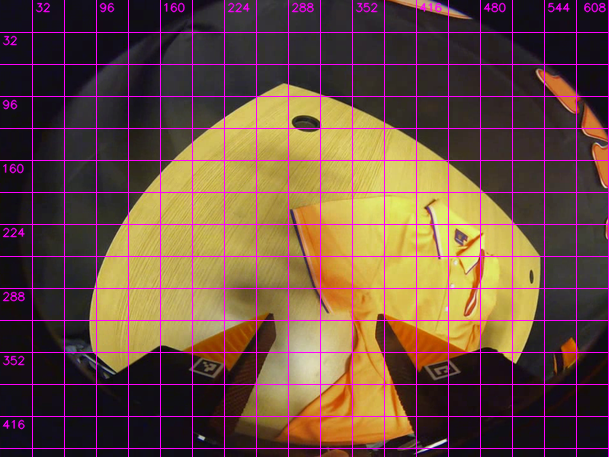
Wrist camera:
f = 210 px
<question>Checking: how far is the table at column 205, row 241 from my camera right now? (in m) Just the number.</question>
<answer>0.245</answer>
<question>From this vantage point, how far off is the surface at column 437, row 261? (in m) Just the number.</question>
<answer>0.287</answer>
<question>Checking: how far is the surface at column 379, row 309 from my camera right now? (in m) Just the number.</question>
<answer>0.247</answer>
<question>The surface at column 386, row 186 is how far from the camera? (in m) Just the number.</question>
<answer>0.327</answer>
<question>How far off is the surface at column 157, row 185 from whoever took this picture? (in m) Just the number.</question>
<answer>0.256</answer>
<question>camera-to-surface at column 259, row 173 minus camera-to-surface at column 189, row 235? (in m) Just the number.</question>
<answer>0.050</answer>
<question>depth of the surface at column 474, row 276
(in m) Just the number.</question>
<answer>0.287</answer>
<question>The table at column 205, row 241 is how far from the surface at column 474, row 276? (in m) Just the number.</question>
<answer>0.473</answer>
